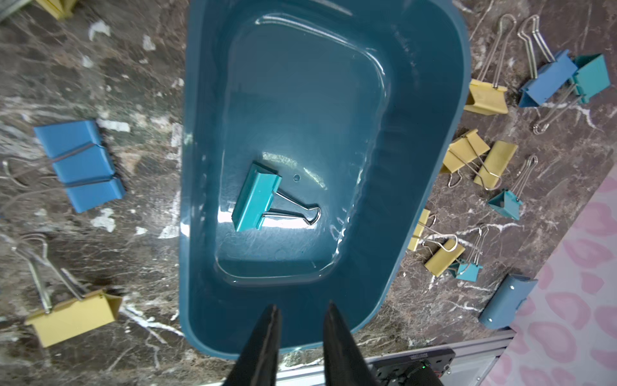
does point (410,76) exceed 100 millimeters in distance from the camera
yes
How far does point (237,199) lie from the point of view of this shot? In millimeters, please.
about 185 millimeters
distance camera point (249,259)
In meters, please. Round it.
about 0.21 meters
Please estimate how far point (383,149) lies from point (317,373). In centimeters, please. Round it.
about 32 centimeters
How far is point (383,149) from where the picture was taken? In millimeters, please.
about 200 millimeters
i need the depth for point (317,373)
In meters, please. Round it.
about 0.33 meters
